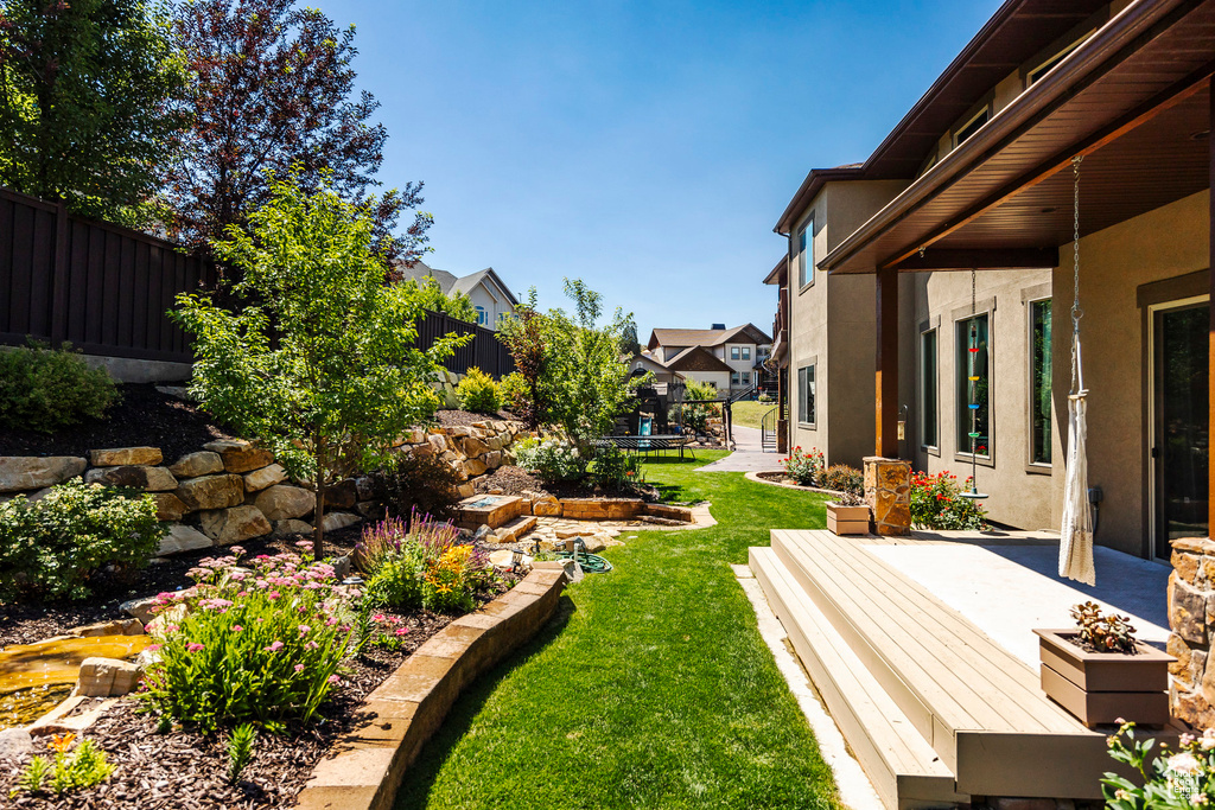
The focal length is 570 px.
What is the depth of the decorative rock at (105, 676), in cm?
276.4
